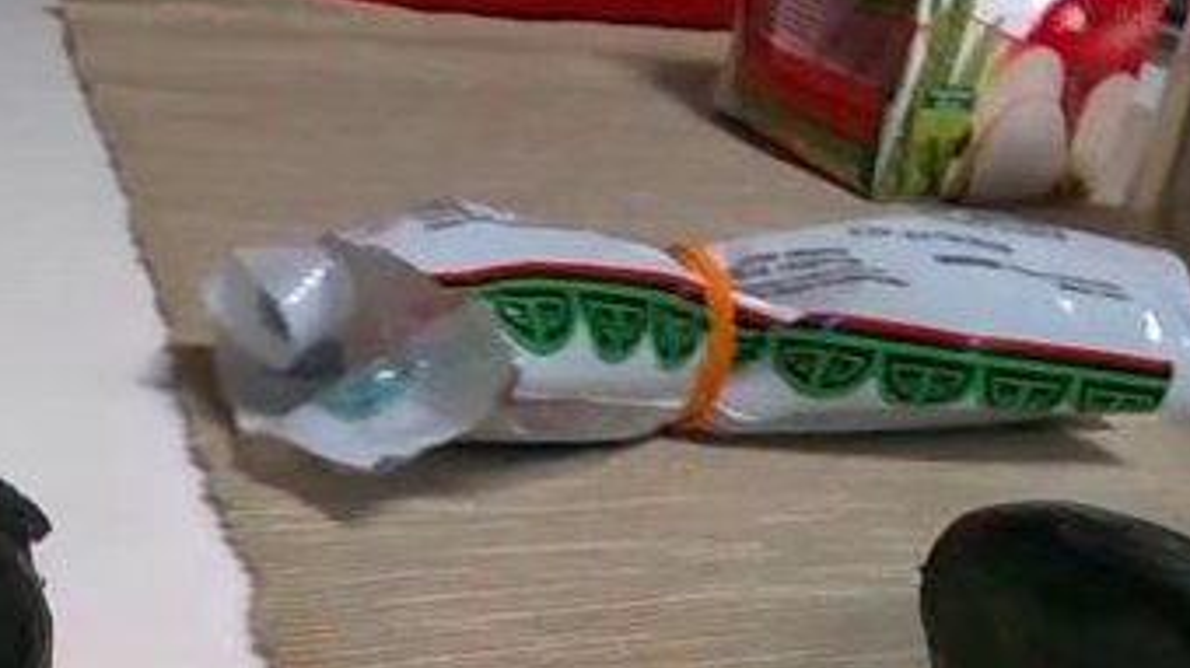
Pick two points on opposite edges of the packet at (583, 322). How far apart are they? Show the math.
True size ≈ 14.1 cm
Edges: (218, 348), (1189, 281)
Apparent size = √((1189 − 218)² + (348 − 281)²) = 973 px
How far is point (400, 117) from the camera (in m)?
0.33
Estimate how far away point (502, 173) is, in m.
0.30
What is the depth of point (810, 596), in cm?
17.2
